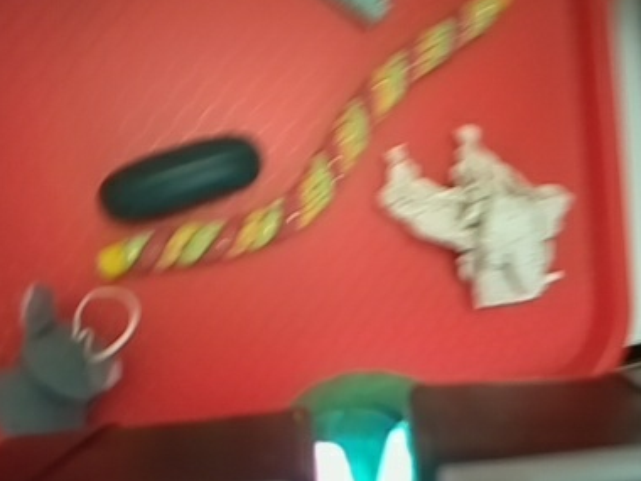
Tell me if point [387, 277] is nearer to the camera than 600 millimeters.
yes
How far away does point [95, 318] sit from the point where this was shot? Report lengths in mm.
256 millimeters
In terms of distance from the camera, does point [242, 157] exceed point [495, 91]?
no
